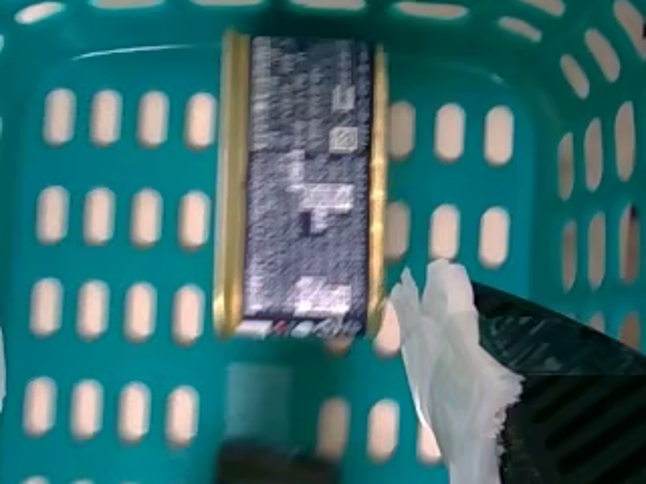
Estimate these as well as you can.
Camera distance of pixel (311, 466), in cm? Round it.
23 cm
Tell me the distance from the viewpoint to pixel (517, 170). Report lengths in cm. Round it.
30 cm
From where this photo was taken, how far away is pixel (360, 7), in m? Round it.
0.27 m
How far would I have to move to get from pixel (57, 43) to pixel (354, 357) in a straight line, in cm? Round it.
16 cm
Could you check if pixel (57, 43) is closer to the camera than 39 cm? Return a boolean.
true
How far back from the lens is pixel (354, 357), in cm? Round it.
29 cm
